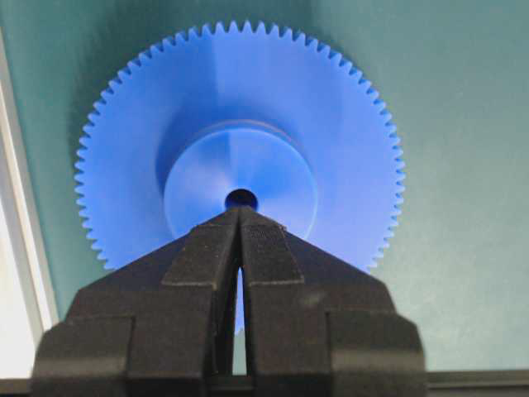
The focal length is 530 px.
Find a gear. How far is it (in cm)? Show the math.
Pixel: (258, 112)
Opposite edges: (82, 144), (399, 147)
Size in the image = √((399 − 82)² + (147 − 144)²) = 317 px
True size ≈ 12.4 cm
Distance from the camera = focal length × true size / size in the image = 530 × 12.4 / 317 = 20.7 cm
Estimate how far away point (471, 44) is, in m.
0.21
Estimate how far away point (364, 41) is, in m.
0.20
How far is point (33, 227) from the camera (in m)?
0.22
